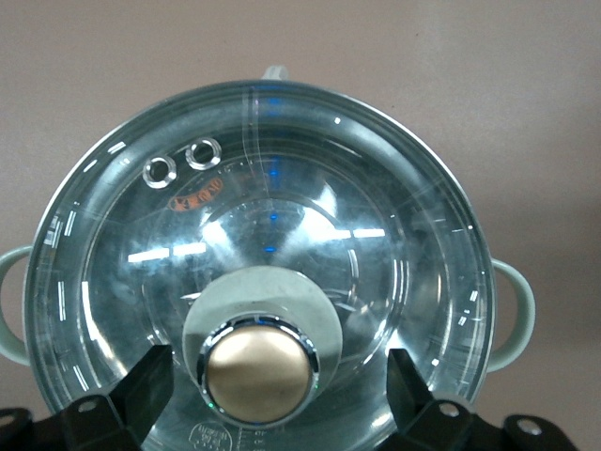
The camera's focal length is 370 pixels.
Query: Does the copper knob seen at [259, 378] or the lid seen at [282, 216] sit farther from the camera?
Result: Looks like the lid.
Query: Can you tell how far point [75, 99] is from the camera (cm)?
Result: It's roughly 29.6 centimeters from the lens.
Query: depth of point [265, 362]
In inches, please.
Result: Roughly 5.1 inches from the viewpoint.
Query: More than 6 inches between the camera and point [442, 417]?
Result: nope
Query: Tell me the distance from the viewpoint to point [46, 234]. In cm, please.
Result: Close to 16.1 centimeters.
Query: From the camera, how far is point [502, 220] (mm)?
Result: Estimated at 326 millimeters.
